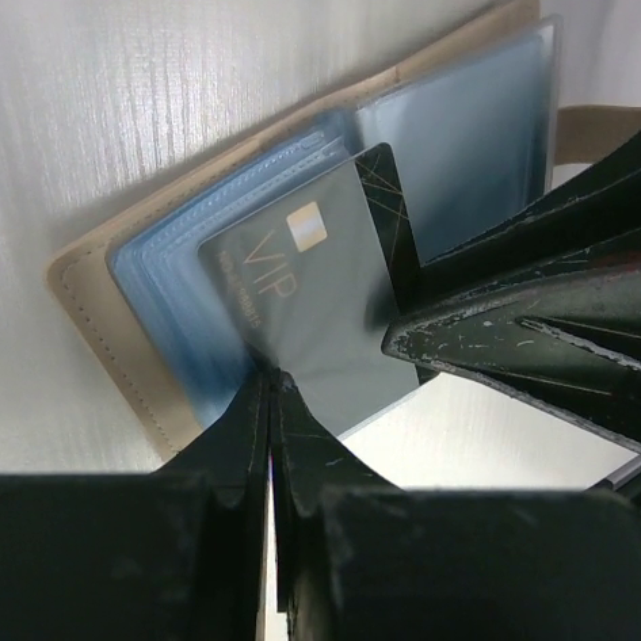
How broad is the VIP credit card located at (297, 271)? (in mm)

About 53 mm

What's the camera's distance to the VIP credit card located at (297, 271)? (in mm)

About 135 mm

